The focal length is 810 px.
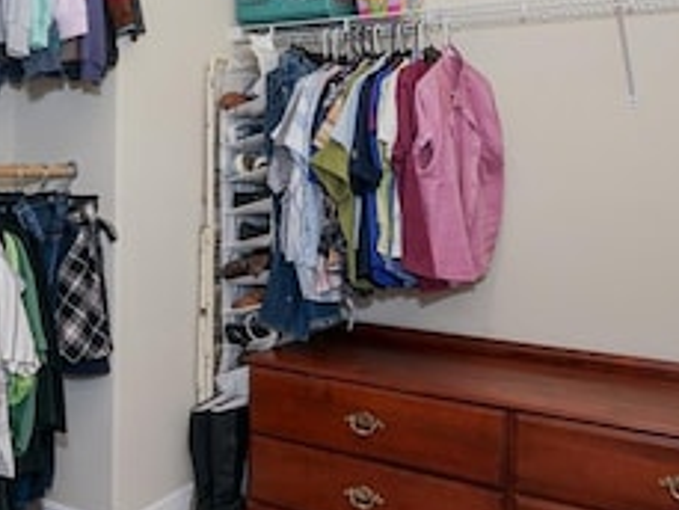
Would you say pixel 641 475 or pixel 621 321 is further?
pixel 621 321

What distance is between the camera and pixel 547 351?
2.62 meters

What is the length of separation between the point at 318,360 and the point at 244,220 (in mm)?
555

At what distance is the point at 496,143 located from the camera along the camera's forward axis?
2587mm

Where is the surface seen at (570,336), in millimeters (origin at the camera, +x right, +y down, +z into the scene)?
(704, 236, 2610)

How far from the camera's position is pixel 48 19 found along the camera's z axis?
1.92 m

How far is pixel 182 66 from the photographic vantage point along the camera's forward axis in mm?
2488

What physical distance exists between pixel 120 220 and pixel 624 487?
1.47 m

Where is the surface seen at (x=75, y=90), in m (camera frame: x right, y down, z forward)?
(-0.80, -0.50, 2.32)

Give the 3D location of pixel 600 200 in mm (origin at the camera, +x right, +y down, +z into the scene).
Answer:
(788, -182, 2530)

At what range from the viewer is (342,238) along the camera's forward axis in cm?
250

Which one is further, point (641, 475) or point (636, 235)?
point (636, 235)

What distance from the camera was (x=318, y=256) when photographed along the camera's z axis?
248 cm

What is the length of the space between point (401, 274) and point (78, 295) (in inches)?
36.9

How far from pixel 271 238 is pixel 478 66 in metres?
0.90

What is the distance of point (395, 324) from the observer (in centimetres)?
286

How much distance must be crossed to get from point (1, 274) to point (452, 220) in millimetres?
1259

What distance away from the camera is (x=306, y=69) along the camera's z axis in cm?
254

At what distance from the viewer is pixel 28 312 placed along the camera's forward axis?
6.67 feet

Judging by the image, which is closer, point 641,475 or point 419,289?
point 641,475

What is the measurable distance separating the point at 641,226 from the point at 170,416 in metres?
1.55
